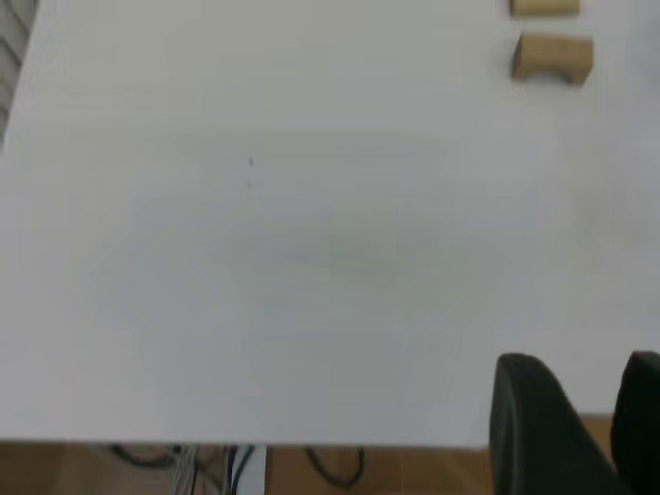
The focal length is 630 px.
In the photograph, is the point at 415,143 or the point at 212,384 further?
the point at 415,143

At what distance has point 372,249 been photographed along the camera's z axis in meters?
0.51

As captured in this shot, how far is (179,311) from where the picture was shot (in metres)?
0.50

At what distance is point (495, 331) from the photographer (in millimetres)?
481

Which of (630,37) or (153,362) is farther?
(630,37)

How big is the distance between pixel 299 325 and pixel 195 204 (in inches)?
5.57

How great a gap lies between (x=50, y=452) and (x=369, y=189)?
1172mm

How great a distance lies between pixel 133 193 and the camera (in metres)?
0.54

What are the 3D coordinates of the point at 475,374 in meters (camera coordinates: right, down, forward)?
(0.103, 0.089, 0.469)

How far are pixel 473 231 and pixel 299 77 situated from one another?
0.713 ft

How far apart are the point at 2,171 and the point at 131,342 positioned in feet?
0.68

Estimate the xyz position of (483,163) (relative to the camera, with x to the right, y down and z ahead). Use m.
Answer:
(0.125, -0.079, 0.542)

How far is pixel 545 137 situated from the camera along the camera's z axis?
549 millimetres

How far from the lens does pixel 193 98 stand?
0.58 metres

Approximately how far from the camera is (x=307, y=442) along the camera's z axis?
1.496 ft

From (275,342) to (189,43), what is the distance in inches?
12.20

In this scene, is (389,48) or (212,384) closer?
(212,384)

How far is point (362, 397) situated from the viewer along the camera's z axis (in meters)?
0.47

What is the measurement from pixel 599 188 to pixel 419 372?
0.718ft

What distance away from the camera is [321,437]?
0.46 m

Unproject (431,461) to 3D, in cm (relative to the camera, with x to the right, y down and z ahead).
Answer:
(19.4, 42.4, 130.1)
